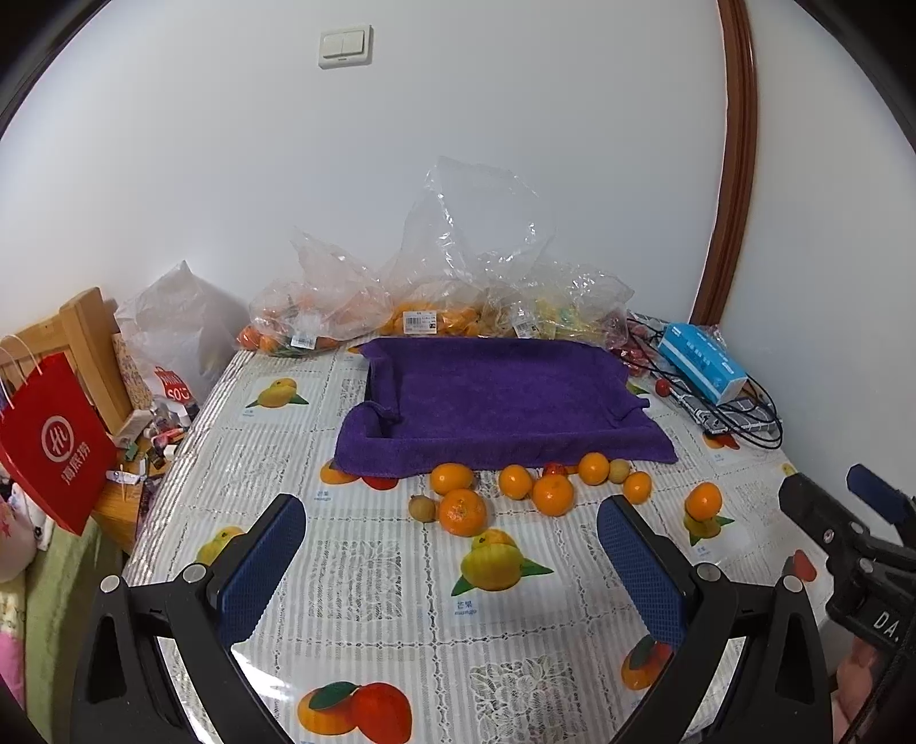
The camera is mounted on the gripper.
Between the small yellow fruit at (x=618, y=474) and the bigger orange at (x=462, y=510), the lens is nearest to the bigger orange.
The physical width of the bigger orange at (x=462, y=510) comes out to 4.0 cm.
The z-distance from the camera to the purple towel at (x=485, y=404) is 43.7 cm.
